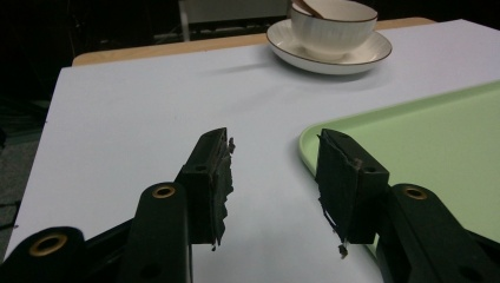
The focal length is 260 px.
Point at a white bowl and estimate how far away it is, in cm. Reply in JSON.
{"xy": [330, 35], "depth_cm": 32.4}
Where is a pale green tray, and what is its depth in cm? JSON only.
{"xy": [431, 137], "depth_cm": 26.0}
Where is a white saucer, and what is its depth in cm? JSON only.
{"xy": [346, 65], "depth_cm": 31.6}
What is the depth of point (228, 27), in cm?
218.0
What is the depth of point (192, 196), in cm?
7.7
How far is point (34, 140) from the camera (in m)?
1.136
